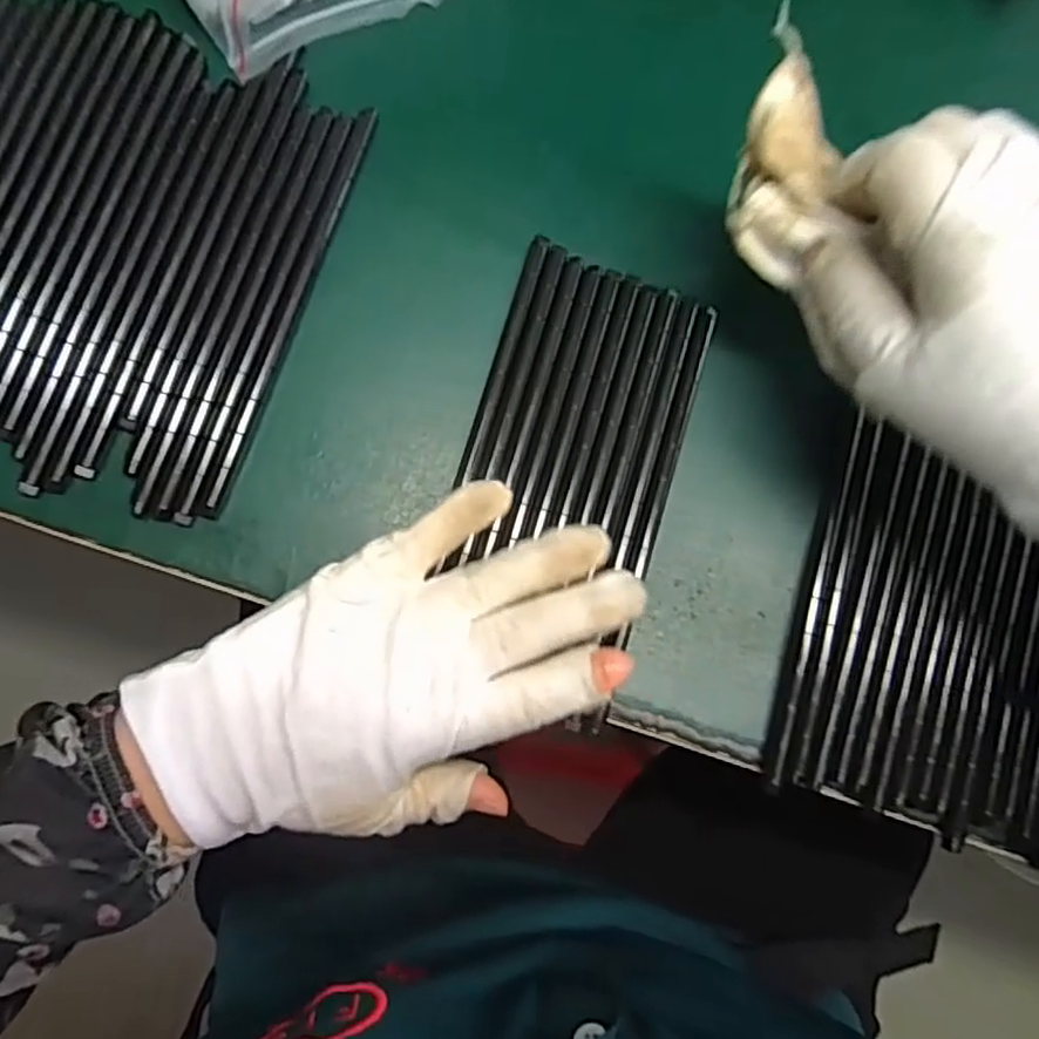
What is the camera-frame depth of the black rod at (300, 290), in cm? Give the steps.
Opposite edges: (370, 110), (209, 518)
Physical size across the view ~ 17.1 cm
Size in the image = sqrt((370 - 209)**2 + (518 - 110)**2) = 439 px
Focal length ~ 760 px
Distance = focal length * physical size / size in the image = 760 * 17.1 / 439 = 29.6 cm
